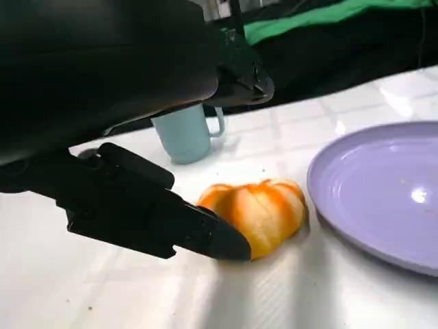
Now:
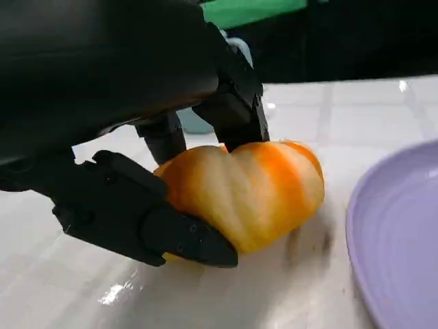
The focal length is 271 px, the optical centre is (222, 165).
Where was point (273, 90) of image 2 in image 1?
[232, 120]
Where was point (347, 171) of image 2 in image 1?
[300, 165]
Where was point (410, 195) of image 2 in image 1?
[337, 169]
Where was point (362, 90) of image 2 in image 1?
[296, 109]
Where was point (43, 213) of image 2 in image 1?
[95, 244]
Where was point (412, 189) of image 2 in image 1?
[337, 166]
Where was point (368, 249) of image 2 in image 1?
[322, 201]
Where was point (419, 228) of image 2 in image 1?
[345, 185]
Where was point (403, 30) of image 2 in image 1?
[312, 58]
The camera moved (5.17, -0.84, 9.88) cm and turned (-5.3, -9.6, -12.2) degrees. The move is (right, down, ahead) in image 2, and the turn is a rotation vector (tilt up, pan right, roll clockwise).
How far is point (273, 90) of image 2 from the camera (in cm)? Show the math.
In image 1: (232, 120)
Lens distortion: small
With the camera's turn undone = (232, 120) rotated by (5.3, 9.6, 12.2) degrees = (291, 101)
Shift in x = 291 - 273 = 18 px
Pixels from centre = 291 - 222 = 69 px
Depth = (focal length · move right - pixels from centre · move ahead) / shift = (271 · 5.17 - 69 · 9.88) / 18 = (1401.07 - 681.72) / 18 = 719.35 / 18 = 40.0 cm
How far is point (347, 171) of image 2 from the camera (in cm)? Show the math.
In image 1: (300, 165)
Lens distortion: small
With the camera's turn undone = (300, 165) rotated by (5.3, 9.6, 12.2) degrees = (353, 162)
Shift in y = 162 - 171 = -9 px, too small to triangulate
Estimated depth ≈ 21.0 cm
